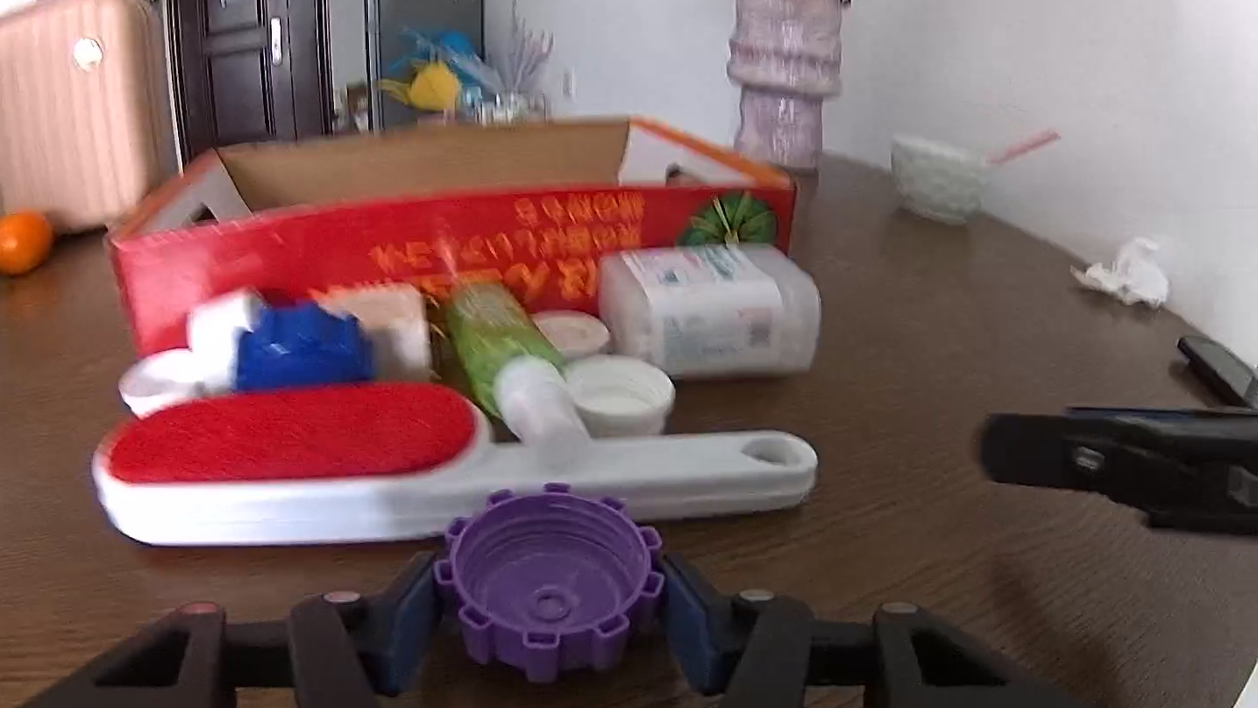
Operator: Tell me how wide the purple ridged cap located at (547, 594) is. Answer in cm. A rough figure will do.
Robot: ~5cm.
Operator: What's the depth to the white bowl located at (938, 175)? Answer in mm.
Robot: ~520mm.
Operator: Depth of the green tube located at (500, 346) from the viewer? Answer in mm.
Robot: ~230mm.
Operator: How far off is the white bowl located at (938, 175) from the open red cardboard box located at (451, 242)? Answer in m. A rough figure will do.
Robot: ~0.50m.
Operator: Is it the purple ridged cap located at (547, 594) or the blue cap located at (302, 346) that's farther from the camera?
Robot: The blue cap.
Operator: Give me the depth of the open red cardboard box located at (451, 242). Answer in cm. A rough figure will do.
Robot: ~27cm.
